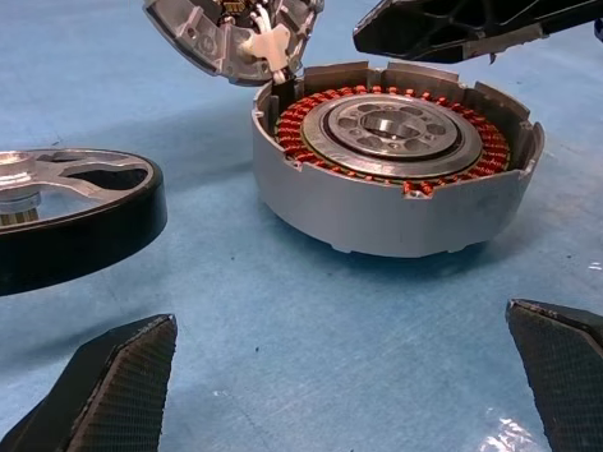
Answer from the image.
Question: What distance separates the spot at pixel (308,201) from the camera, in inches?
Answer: 5.7in

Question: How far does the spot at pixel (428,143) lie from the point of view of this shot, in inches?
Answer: 6.5in

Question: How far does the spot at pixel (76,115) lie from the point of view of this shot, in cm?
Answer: 22.3cm

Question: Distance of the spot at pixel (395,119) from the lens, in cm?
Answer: 17.8cm

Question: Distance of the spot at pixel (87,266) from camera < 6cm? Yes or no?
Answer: no

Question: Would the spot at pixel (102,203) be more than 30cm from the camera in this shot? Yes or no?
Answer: no

